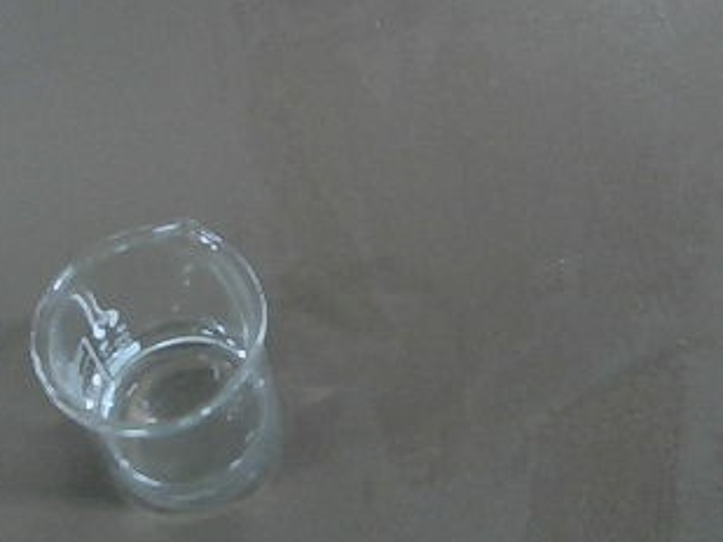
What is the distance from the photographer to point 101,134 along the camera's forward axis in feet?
1.071

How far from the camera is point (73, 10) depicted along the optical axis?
35.2cm

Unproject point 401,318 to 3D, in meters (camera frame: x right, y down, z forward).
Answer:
(0.011, 0.013, 0.294)

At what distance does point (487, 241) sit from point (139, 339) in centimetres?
10.0

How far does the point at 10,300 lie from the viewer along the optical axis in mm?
299

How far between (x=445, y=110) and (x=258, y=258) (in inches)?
2.94

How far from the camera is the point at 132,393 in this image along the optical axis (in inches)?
11.15

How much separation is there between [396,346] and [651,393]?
0.066 meters

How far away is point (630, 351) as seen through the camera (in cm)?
28.8

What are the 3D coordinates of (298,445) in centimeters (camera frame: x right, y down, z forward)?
(-1.6, 4.4, 27.7)

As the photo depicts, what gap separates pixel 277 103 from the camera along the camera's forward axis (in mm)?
331

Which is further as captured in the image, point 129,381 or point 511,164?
point 511,164

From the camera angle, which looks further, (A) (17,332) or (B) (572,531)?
(A) (17,332)

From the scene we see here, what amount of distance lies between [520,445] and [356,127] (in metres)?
0.108

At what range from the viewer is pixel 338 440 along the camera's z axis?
0.278 meters

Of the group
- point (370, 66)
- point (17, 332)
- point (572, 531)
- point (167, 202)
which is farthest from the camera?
point (370, 66)

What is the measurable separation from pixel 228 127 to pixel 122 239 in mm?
49

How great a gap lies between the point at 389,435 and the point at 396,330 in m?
0.030

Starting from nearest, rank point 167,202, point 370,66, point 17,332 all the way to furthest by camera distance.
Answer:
point 17,332 → point 167,202 → point 370,66

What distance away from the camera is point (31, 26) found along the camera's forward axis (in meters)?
0.349

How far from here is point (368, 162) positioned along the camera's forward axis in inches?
12.58

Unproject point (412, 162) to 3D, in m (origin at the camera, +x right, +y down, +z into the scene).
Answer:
(0.015, -0.032, 0.319)
